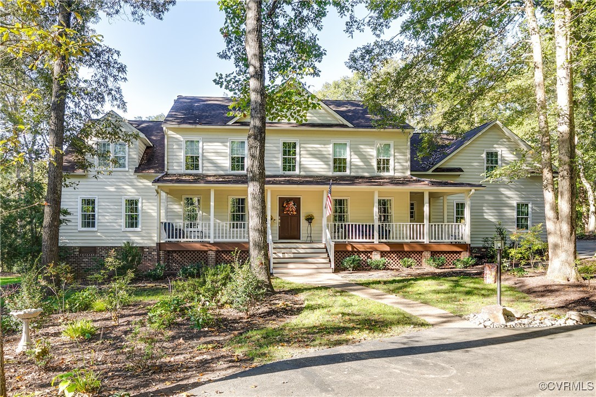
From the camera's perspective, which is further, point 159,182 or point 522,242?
point 159,182

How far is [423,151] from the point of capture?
15570 millimetres

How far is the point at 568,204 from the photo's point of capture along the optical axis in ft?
33.2

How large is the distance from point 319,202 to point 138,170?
29.0ft

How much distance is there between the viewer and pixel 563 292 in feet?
29.5

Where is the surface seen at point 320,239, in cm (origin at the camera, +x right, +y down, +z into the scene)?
(106, 195, 1670)

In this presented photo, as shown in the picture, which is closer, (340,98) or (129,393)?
(129,393)

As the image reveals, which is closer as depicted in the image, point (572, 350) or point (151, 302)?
point (572, 350)

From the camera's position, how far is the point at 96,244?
1662 cm

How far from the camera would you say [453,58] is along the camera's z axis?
43.2 ft

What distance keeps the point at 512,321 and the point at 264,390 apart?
17.9 ft

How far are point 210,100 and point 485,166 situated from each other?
1504cm

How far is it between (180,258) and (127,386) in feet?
35.3

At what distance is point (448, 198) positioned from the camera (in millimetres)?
18469

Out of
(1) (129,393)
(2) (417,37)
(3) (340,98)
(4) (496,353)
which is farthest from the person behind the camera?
(3) (340,98)

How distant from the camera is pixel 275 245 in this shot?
1494 centimetres

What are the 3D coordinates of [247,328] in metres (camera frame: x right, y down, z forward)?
(-0.95, 2.45, 6.61)

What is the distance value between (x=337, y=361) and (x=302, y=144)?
12.8 metres

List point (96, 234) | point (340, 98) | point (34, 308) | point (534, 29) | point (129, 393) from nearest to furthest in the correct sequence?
point (129, 393) < point (34, 308) < point (534, 29) < point (96, 234) < point (340, 98)

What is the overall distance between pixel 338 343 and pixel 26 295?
6.12 meters

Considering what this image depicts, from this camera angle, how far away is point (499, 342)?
5.85 metres

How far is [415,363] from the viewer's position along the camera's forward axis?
494cm

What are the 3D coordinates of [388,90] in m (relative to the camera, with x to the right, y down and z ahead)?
(3.66, -4.34, 14.11)
